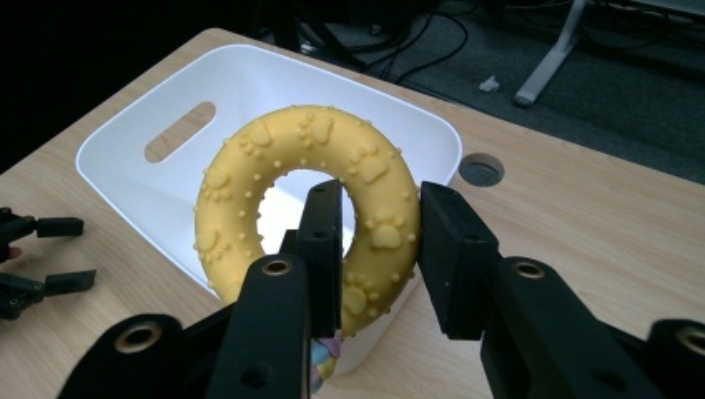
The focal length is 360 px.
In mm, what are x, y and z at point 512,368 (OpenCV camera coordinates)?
(30, 31, 66)

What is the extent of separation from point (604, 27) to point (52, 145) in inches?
76.50

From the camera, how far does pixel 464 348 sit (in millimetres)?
301

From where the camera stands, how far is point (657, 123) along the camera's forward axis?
1.212 metres

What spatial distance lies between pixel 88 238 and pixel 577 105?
1.471m

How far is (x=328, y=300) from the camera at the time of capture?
0.077m

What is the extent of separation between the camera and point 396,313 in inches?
12.61

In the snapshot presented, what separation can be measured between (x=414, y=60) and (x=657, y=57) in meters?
0.928

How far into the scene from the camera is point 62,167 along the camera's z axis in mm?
484

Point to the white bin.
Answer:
(167, 150)

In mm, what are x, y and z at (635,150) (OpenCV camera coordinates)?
(918, -158, 1158)

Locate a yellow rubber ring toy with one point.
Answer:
(383, 201)

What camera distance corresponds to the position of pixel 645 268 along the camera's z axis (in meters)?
0.322

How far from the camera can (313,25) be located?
1426 mm

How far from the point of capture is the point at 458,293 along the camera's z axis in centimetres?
7.7

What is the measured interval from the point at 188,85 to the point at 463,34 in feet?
5.094

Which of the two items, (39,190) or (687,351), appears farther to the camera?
(39,190)

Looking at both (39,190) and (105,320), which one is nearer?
(105,320)

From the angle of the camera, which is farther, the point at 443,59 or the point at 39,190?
the point at 443,59
